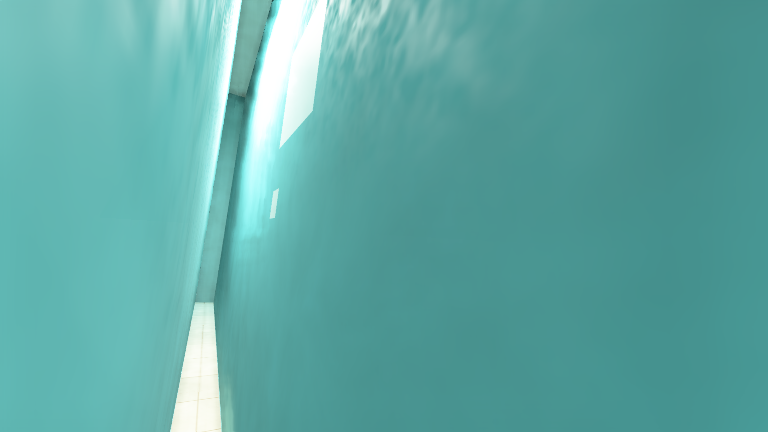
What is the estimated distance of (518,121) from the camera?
21.1 centimetres

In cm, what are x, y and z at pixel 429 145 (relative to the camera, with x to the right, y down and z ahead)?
(4.5, -6.9, 29.7)

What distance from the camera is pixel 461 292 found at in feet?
0.77

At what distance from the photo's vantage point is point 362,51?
49.2 centimetres

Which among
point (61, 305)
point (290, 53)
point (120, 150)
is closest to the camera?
point (61, 305)

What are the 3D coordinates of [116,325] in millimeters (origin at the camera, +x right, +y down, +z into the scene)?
(-100, 41, 114)

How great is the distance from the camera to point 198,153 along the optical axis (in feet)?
1.27

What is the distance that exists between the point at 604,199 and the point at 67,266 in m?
0.21

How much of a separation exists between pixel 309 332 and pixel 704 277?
0.51 metres

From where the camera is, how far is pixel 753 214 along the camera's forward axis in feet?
0.37

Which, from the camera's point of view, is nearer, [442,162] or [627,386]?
[627,386]

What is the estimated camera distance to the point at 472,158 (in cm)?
24.4

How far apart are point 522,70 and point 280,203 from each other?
0.81 metres

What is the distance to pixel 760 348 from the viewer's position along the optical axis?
108mm

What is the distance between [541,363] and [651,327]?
60 millimetres

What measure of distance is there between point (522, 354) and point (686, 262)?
9.7 cm

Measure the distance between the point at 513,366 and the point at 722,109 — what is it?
16.3 cm

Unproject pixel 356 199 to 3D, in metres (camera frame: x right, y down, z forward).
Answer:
(-0.039, -0.024, 0.431)

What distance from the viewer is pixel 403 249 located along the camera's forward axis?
312 millimetres

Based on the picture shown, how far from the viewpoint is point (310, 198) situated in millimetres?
638

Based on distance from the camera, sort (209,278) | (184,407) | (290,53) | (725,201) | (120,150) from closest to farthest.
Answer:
(120,150)
(725,201)
(290,53)
(184,407)
(209,278)

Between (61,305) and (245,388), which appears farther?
(245,388)

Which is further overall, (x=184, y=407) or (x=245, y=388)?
(x=184, y=407)
